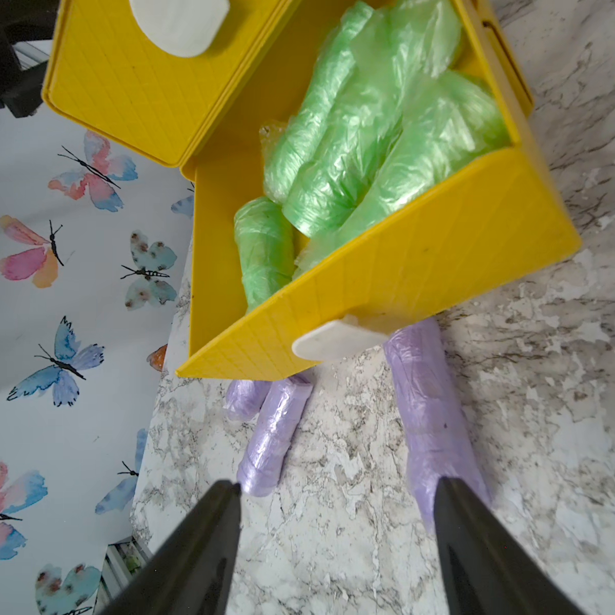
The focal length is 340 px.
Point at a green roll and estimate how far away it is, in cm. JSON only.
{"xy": [262, 229], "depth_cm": 21.6}
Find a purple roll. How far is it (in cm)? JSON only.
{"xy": [436, 434], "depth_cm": 18.3}
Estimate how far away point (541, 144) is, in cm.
21.0
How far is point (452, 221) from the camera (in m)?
0.094
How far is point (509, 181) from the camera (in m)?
0.084
